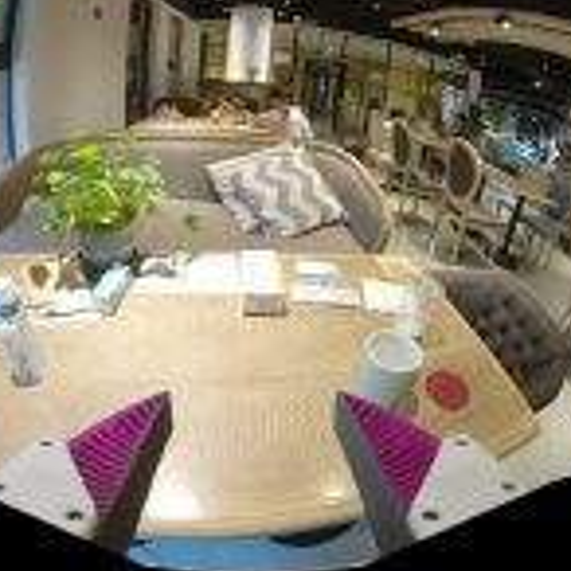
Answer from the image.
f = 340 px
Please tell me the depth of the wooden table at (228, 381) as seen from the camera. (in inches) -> 19.5 inches
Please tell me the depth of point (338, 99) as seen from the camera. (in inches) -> 225.0 inches
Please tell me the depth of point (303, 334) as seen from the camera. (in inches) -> 24.0 inches
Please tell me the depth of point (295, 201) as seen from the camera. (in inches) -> 55.8 inches
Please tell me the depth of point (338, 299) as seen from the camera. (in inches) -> 27.8 inches
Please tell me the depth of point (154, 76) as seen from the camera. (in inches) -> 148.1 inches
